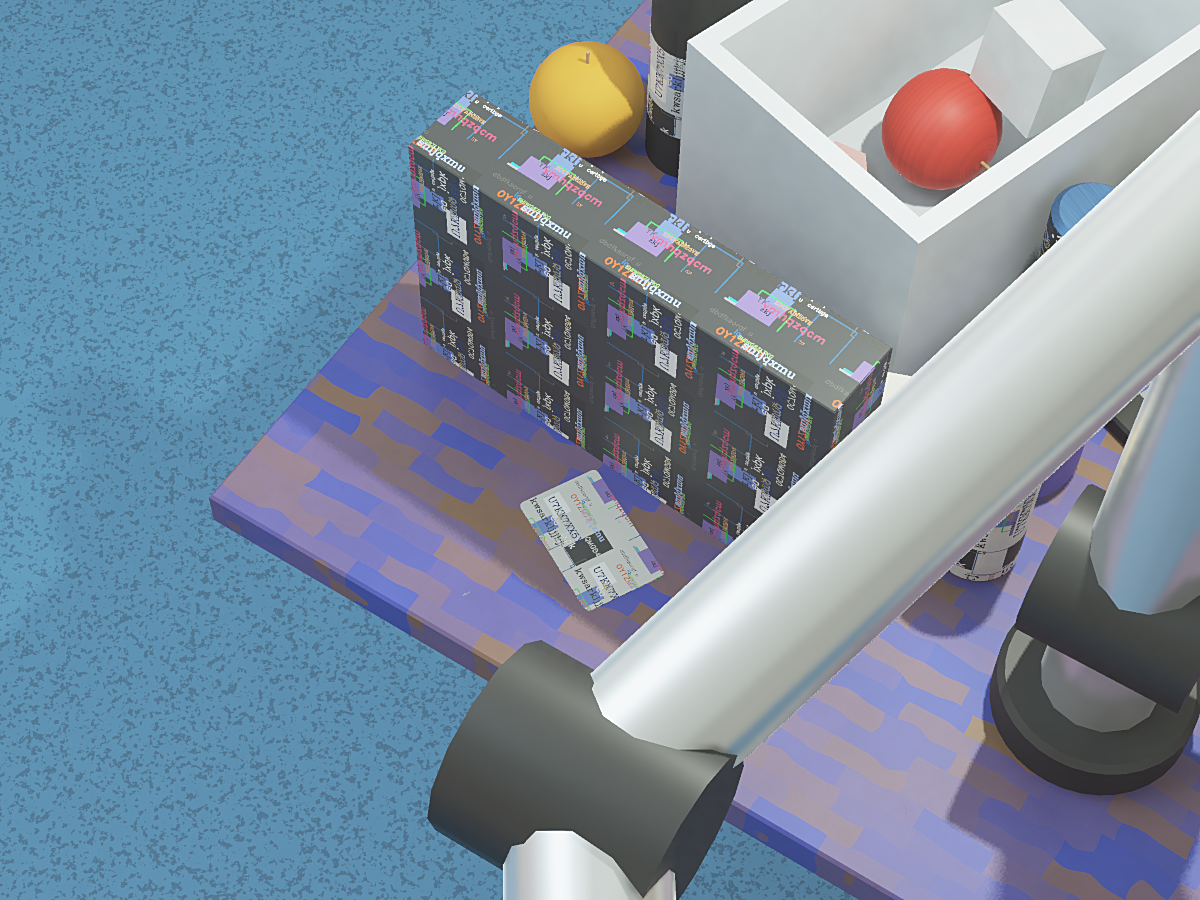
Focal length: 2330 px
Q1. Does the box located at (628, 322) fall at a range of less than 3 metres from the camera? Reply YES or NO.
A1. YES

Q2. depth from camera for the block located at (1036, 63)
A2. 1.45 metres

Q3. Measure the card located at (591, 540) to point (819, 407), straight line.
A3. 0.23 metres

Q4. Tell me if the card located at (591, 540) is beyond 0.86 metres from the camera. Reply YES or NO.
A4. YES

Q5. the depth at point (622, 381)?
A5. 1.36 metres

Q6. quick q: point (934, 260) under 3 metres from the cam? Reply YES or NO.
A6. YES

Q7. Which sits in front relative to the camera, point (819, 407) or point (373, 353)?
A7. point (819, 407)

